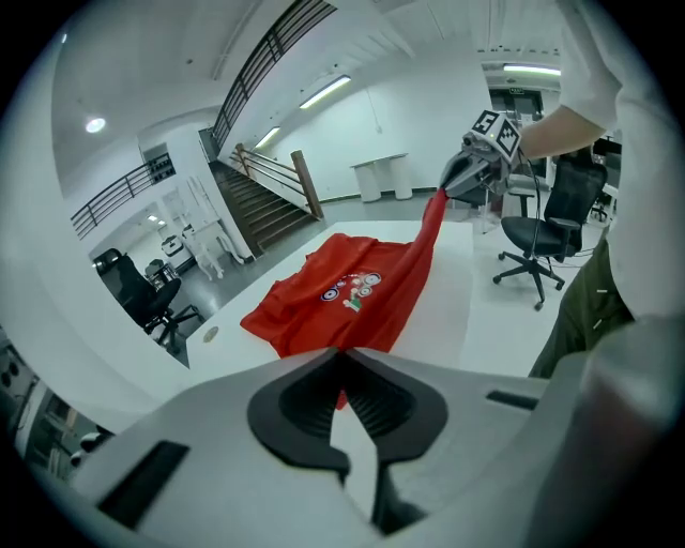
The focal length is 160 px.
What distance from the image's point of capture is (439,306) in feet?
0.845

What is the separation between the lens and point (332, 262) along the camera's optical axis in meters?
0.438

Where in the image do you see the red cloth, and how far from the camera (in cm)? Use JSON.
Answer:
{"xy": [364, 289], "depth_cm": 34.4}

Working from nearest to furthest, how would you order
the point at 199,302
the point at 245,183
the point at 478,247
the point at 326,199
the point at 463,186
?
the point at 463,186 → the point at 478,247 → the point at 199,302 → the point at 245,183 → the point at 326,199

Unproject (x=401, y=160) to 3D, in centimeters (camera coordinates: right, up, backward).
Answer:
(100.0, 181.4, -222.7)

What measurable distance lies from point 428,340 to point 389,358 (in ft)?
0.584

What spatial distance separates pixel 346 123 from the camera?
2655mm

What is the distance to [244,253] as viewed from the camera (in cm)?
210.6

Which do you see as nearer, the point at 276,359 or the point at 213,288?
the point at 276,359

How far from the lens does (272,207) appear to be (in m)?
3.016

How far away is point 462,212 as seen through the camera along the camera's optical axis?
86.08 inches

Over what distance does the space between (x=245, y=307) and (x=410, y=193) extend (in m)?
3.008

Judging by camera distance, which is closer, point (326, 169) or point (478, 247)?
point (478, 247)

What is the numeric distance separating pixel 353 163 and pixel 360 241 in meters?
3.542

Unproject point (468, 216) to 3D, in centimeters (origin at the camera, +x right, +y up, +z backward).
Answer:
(198.0, 85.0, -205.0)

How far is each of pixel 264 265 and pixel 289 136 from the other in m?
4.001

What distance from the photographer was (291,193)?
344.1cm

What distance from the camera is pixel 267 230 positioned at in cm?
258.6
